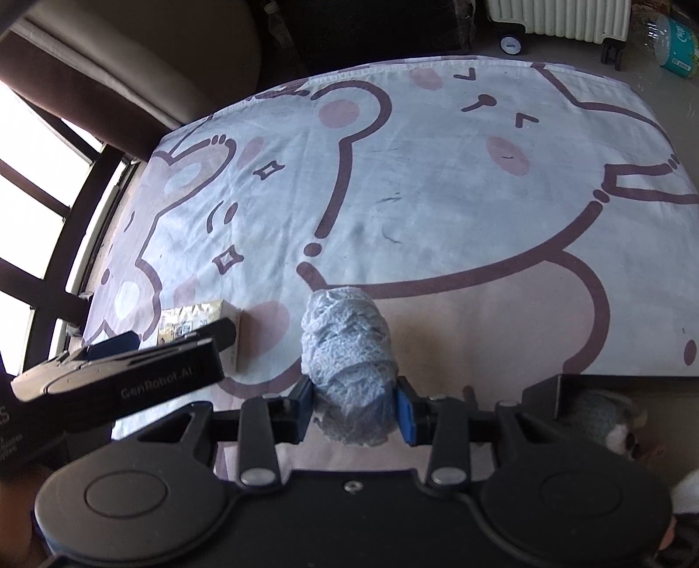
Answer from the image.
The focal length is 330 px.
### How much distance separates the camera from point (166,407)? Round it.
24 centimetres

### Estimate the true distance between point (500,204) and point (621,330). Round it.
12 centimetres

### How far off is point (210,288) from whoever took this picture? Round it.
26 centimetres

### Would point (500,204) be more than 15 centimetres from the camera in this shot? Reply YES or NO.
YES

